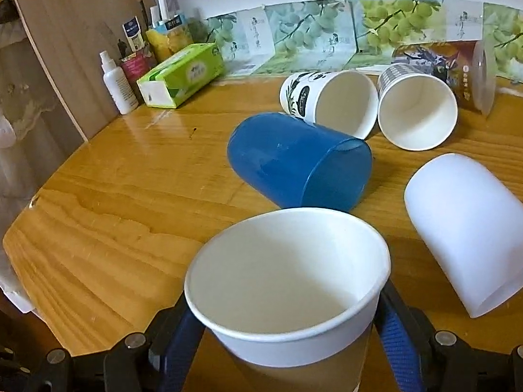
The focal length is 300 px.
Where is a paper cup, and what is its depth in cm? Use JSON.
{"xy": [320, 95], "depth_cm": 23.1}
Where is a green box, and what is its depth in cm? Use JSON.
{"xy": [171, 82], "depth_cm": 37.2}
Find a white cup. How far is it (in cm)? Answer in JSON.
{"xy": [485, 240], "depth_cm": 12.7}
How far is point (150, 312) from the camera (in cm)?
18.2
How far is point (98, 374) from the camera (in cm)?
5.6
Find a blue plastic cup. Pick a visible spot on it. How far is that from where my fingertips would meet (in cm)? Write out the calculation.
Where the fingertips would meet: pixel (292, 280), depth: about 12.9 cm
Blue plastic cup: pixel (296, 162), depth: about 18.3 cm
Forward = object depth - fingertip depth = 18.3 - 12.9 = 5.4 cm
Right of the fingertips: about 0.2 cm
Down from the fingertips: about -5.9 cm
Total distance = sqrt(forward^2 + right^2 + down^2) = sqrt(5.4^2 + 0.2^2 + (-5.9)^2) = 8.0 cm
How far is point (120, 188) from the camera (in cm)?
29.4
